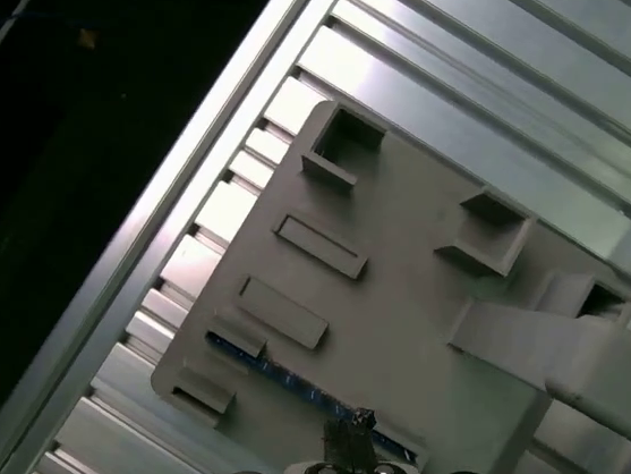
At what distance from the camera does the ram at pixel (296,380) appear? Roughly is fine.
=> About 26cm.
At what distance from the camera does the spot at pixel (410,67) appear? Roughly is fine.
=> About 29cm.
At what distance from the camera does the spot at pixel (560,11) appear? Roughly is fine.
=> About 29cm.
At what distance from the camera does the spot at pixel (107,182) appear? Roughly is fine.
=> About 106cm.
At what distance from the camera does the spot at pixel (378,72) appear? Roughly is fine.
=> About 29cm.
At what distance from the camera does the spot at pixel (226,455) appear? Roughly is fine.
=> About 27cm.
